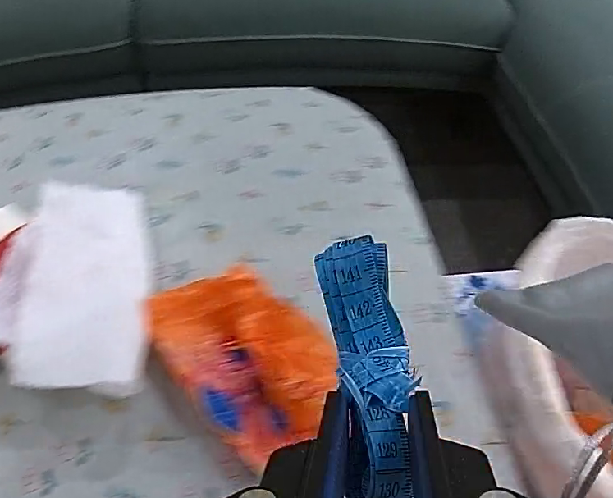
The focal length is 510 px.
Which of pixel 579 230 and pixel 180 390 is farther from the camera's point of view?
pixel 579 230

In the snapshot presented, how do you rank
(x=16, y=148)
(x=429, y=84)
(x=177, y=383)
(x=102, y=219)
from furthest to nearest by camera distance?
(x=429, y=84)
(x=16, y=148)
(x=102, y=219)
(x=177, y=383)

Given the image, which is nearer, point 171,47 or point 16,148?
point 16,148

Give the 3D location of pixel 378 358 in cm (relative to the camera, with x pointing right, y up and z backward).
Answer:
(1.8, -2.8, -12.6)

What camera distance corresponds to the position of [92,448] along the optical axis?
253mm

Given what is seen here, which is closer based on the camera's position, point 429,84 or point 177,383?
point 177,383

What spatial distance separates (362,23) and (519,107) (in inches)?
12.61

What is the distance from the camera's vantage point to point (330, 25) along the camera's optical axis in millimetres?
812

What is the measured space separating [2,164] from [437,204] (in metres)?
0.847

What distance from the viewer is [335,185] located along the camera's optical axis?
0.399m

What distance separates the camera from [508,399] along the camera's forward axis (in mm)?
292

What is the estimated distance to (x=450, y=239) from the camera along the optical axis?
980 millimetres

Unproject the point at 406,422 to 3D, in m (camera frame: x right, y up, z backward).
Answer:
(0.023, -0.042, -0.115)

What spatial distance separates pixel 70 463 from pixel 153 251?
0.153m

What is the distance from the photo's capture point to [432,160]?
1117 millimetres

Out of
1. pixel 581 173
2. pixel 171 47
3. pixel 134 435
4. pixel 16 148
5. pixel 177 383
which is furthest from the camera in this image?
pixel 171 47

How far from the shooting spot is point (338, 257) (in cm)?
13.3

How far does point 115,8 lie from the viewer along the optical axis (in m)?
0.734

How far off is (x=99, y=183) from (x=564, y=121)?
2.255 ft

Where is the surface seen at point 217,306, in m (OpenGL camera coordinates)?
(-0.053, -0.033, -0.295)

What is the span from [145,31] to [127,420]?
2.268 feet

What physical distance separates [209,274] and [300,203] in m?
0.093

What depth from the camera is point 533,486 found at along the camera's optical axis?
27.5 cm
